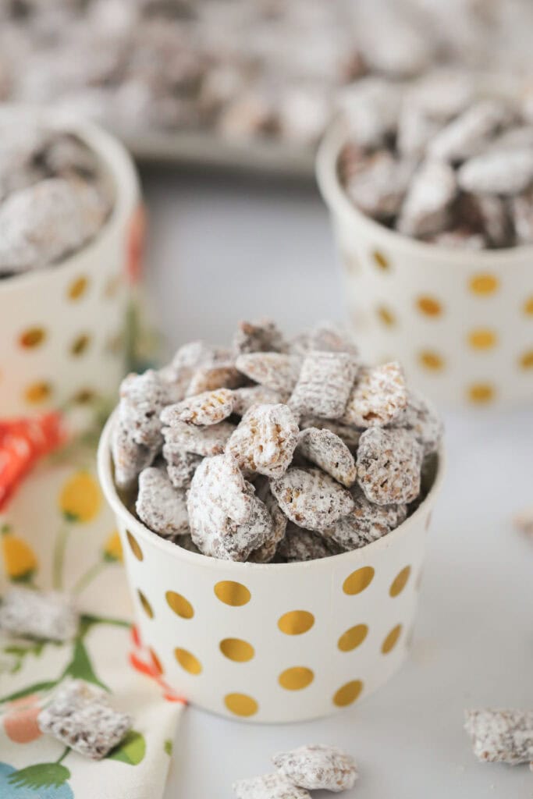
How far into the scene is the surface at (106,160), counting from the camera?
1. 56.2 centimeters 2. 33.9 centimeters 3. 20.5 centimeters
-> 1
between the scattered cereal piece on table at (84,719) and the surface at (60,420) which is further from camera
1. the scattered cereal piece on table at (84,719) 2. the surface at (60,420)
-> 2
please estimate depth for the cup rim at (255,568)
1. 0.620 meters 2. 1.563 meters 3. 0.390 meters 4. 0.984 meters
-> 3
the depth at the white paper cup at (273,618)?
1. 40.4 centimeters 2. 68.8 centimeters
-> 1
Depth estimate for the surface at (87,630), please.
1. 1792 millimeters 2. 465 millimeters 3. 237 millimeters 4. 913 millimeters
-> 2
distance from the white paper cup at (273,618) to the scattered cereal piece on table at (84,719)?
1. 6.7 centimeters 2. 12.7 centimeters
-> 1
